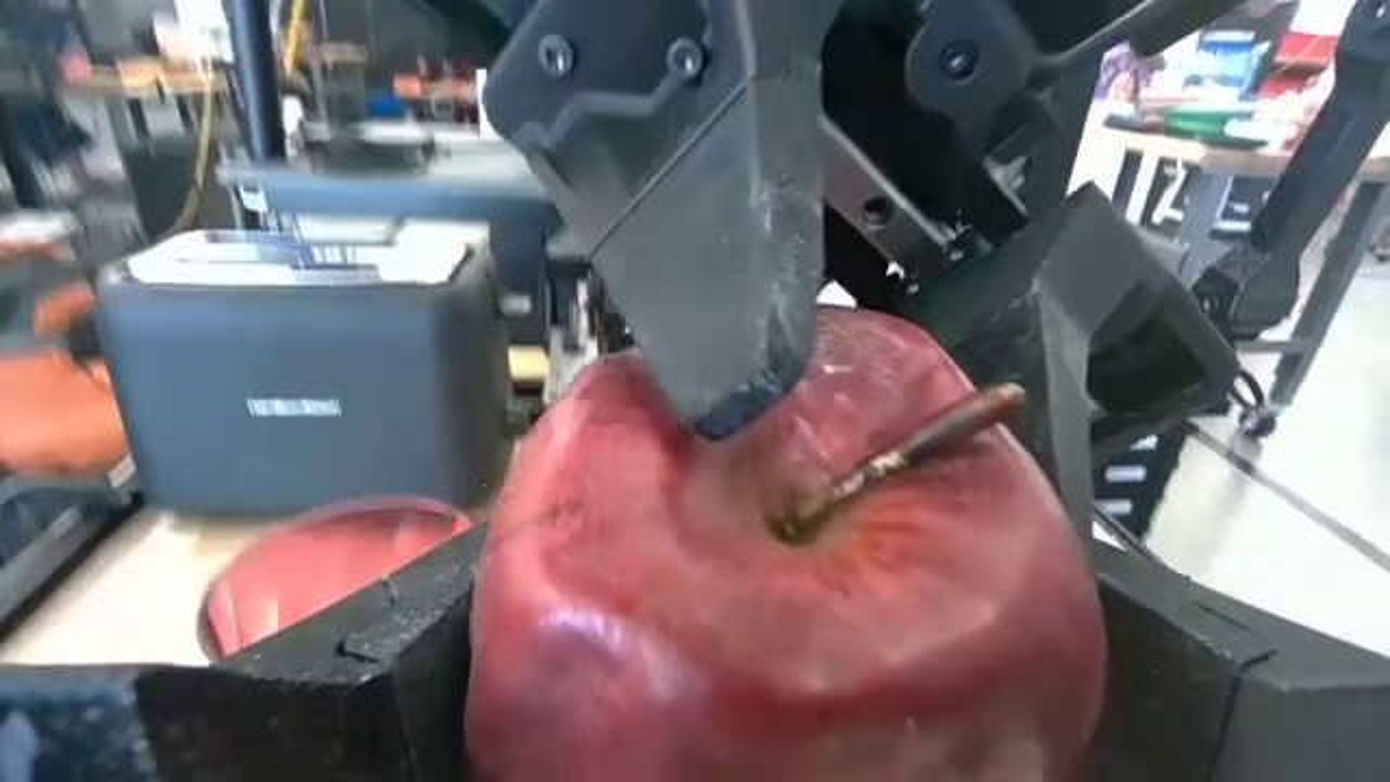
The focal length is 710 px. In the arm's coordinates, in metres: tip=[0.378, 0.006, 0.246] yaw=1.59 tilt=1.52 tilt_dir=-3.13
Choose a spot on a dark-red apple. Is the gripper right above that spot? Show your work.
Dark-red apple: at (782, 598)
Where the gripper would land: (766, 520)
Gap right in the picture ≈ -0.004 m
Gap up in the picture ≈ -0.043 m
Picture right, in the arm's axes = (cos(yaw), sin(yaw)) = (cos(1.59), sin(1.59)) = (-0.019, 1.000)
Picture up, in the arm's axes = (-sin(yaw), cos(yaw)) = (-1.000, -0.019)
Move = gap right × picture right + gap up × picture up = -0.004 × (-0.019, 1.000) + (-0.043) × (-1.000, -0.019) = (0.043, -0.003) m
New position = tip + move = (0.378, 0.006) + (0.043, -0.003) = (0.421, 0.003) m
Distance to move = √(0.043² + (-0.003)²) = 0.043 m
Lined up (within 0.02 m)? 0.043 ≥ 0.02, so no
